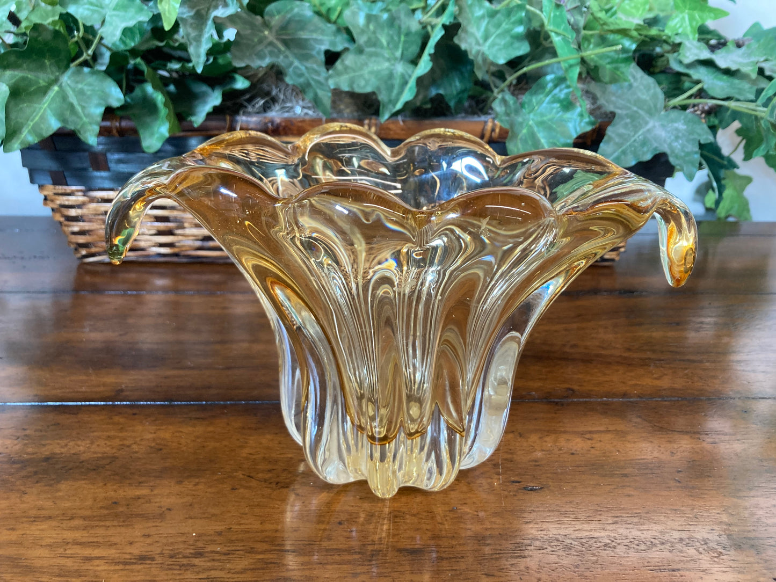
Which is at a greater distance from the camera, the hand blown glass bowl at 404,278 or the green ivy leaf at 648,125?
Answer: The green ivy leaf is more distant.
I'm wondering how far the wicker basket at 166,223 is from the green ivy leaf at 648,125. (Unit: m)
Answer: Approximately 0.312 m.
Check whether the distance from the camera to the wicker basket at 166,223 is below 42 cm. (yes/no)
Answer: no
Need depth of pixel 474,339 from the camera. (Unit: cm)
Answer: Looks like 35.8 cm.
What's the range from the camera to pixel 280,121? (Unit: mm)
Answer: Roughly 528 mm from the viewpoint.
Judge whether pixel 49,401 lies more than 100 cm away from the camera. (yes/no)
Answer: no
